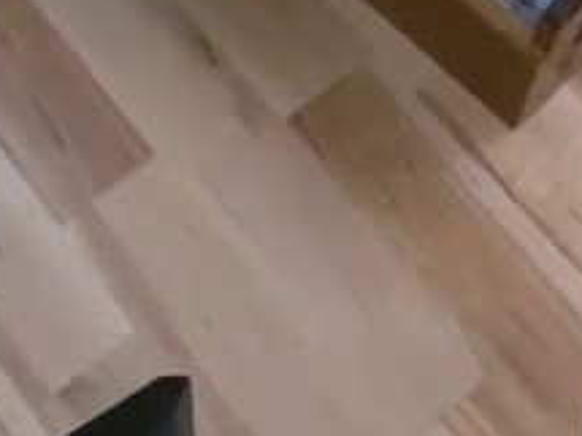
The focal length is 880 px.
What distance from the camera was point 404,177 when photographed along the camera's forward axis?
31.1 centimetres

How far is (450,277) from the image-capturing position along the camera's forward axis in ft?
0.97

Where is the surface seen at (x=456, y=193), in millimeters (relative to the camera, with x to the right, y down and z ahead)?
(58, -8, 307)

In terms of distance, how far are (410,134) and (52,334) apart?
0.466 feet

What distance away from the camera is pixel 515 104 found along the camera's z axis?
304mm

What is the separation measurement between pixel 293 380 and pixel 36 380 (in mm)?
85

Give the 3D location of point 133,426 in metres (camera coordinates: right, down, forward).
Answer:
(-0.016, 0.021, 0.089)

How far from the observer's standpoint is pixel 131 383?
0.29 meters

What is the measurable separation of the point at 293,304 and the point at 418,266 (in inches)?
1.74

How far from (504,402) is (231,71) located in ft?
0.50

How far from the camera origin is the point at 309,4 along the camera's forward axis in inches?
13.28

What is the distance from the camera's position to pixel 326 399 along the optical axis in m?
0.28

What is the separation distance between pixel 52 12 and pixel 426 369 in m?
0.19

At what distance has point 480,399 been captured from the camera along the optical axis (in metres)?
0.28

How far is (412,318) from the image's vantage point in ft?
0.96

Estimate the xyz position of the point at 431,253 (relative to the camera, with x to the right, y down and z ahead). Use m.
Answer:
(0.049, 0.012, 0.300)

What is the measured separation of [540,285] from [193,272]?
118 mm

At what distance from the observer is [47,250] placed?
308mm
